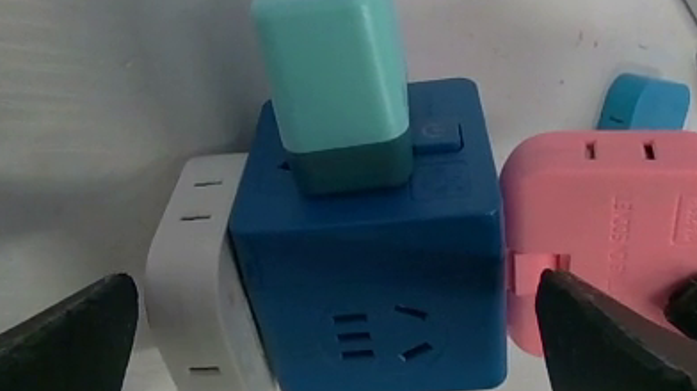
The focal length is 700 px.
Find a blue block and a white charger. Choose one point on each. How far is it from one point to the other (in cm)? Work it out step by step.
Blue block: at (374, 287), depth: about 15.2 cm
White charger: at (196, 304), depth: about 14.1 cm
Difference across the image: about 3.6 cm
Depth difference = 15.2 - 14.1 = 1.1 cm
Distance = sqrt(difference across the image^2 + depth difference^2) = sqrt(3.6^2 + 1.1^2) = 3.8 cm
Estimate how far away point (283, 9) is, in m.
0.128
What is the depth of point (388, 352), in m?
0.164
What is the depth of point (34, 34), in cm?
15.0
